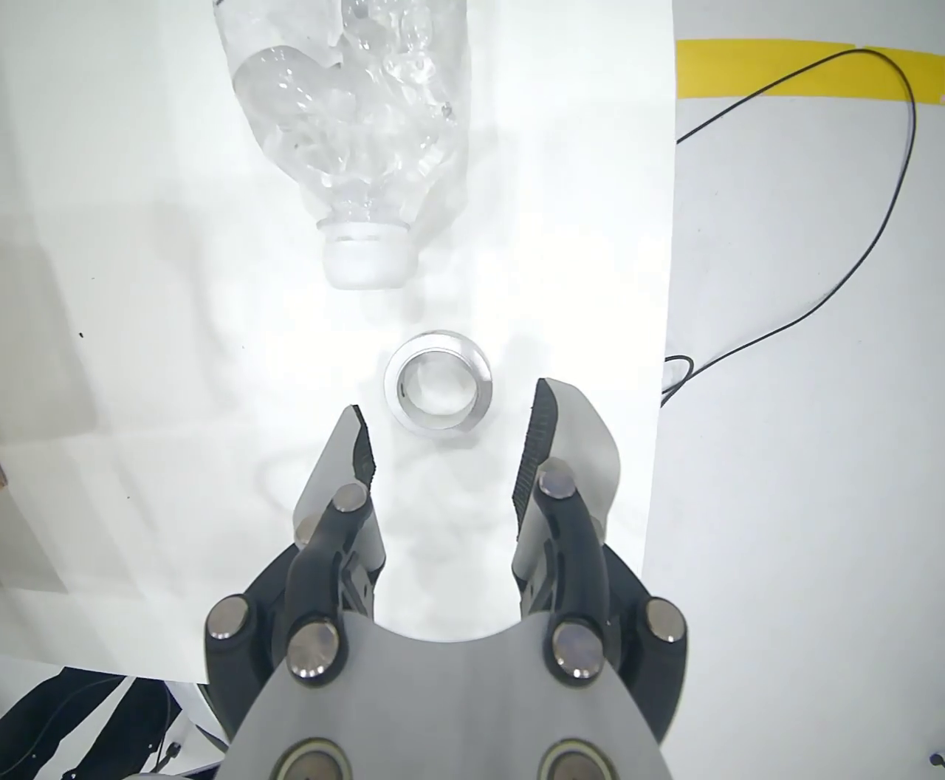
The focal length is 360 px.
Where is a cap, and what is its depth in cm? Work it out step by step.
Pixel: (365, 258)
Edge pixels: (369, 222), (369, 289)
Size in pixels = 289 − 222 = 67 px
True size ≈ 2.1 cm
Distance from the camera = focal length × true size / size in pixels = 360 × 2.1 / 67 = 11.3 cm
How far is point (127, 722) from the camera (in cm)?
72.5
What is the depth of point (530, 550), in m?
0.082
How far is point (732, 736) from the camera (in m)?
1.154
